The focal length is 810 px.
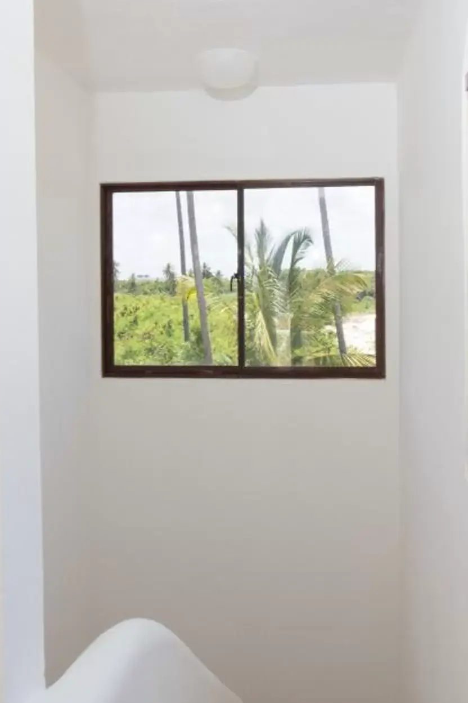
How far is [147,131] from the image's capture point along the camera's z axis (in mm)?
4072

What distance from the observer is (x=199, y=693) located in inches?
91.2

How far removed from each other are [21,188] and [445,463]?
1.70 metres

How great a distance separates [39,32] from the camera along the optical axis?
3149mm

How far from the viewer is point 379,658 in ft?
13.6

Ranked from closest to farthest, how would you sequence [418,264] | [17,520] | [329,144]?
[17,520], [418,264], [329,144]

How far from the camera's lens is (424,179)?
2.89m

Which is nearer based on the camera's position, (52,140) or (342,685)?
(52,140)

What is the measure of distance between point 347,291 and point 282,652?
1861 mm

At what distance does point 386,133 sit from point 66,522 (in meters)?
2.41

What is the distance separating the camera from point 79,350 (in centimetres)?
399

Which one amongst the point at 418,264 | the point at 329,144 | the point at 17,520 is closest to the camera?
the point at 17,520

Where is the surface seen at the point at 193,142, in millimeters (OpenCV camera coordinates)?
(-205, -1071, 4040)

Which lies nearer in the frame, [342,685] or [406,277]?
[406,277]

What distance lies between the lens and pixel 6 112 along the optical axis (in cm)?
137

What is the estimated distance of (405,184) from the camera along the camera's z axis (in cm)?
348

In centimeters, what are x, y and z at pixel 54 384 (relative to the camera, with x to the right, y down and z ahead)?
(-80, 14, 361)

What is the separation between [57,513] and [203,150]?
6.20 ft

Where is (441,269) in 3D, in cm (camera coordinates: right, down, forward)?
(66, -26, 252)

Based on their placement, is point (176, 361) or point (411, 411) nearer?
point (411, 411)

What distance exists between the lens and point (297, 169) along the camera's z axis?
3958 millimetres

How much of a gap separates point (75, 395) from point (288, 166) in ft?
5.04

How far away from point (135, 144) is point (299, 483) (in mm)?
1915
